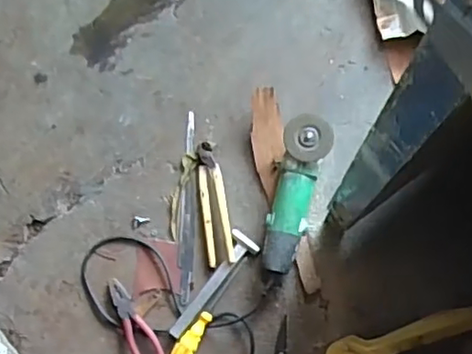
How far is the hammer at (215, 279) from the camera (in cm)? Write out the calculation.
Opposite edges: (243, 232), (175, 339)
Real size across the line of sight ≈ 22.5 cm
Apparent size = √((243 − 175)² + (339 − 232)²) = 127 px
Focal length ≈ 610 px
Depth = focal length × real size ÷ apparent size = 610 × 22.5 ÷ 127 = 108.1 cm
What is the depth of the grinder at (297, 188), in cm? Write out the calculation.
Opposite edges: (312, 114), (279, 282)
Real size across the line of sight ≈ 29.6 cm
Apparent size = √((312 − 279)² + (282 − 114)²) = 171 px
Depth = focal length × real size ÷ apparent size = 610 × 29.6 ÷ 171 = 105.6 cm
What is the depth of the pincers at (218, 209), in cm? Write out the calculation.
Opposite edges: (204, 141), (228, 261)
Real size across the line of sight ≈ 21.8 cm
Apparent size = √((228 − 204)² + (261 − 141)²) = 122 px
Depth = focal length × real size ÷ apparent size = 610 × 21.8 ÷ 122 = 109.0 cm
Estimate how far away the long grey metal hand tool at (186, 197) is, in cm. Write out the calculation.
Opposite edges: (187, 113), (187, 304)
Real size across the line of sight ≈ 34.6 cm
Apparent size = 304 − 113 = 191 px
Depth = focal length × real size ÷ apparent size = 610 × 34.6 ÷ 191 = 110.5 cm
